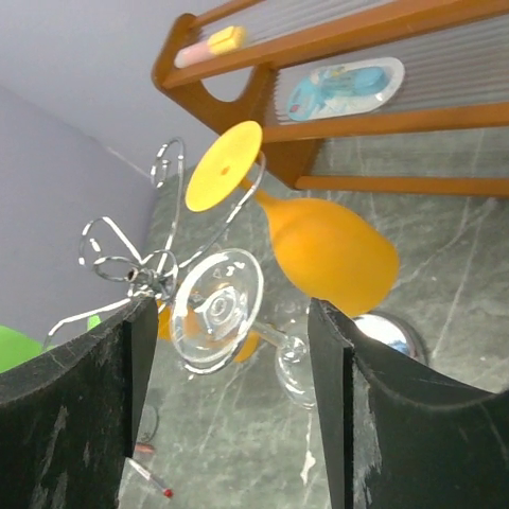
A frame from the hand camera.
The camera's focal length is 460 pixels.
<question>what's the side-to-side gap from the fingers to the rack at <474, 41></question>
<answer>right: 0.224 m</answer>
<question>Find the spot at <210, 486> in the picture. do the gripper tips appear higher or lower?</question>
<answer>higher</answer>
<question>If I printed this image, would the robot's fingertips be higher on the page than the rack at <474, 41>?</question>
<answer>nope</answer>
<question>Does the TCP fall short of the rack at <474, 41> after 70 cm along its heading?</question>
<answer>nope</answer>
